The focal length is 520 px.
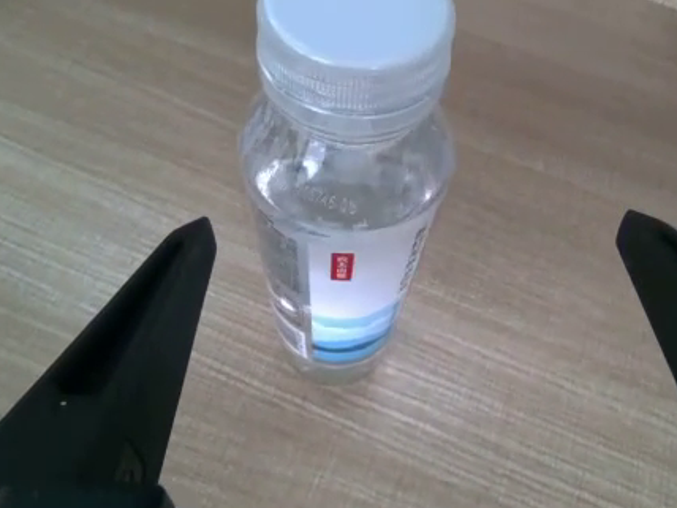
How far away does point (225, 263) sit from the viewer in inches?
11.52

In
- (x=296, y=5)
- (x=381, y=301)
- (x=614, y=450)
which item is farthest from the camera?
(x=614, y=450)

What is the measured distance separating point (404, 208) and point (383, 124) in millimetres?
27

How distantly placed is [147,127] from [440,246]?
0.644 feet

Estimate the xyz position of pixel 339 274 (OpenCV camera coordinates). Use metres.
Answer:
(0.001, 0.006, 0.147)

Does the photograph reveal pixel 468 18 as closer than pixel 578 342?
No

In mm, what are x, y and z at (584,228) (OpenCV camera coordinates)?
(155, -16, 314)

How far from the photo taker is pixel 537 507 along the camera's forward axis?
9.49 inches

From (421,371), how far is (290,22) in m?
0.206

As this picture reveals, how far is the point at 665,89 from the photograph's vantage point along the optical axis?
14.54 inches

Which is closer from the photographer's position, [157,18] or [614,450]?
[614,450]

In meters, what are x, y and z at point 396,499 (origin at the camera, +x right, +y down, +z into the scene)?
(0.027, 0.115, 0.239)

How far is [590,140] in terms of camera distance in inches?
13.47

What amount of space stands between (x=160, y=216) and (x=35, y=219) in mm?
67

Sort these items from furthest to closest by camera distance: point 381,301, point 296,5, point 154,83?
1. point 154,83
2. point 381,301
3. point 296,5

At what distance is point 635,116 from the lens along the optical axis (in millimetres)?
355

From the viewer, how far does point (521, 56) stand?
1.197 ft

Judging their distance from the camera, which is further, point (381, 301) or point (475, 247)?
point (475, 247)

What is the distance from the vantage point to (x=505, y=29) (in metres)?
0.375

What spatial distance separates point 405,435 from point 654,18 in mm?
385

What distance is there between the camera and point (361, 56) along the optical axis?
0.099 meters

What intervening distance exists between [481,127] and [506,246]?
0.086 metres

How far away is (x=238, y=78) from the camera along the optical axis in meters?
0.352
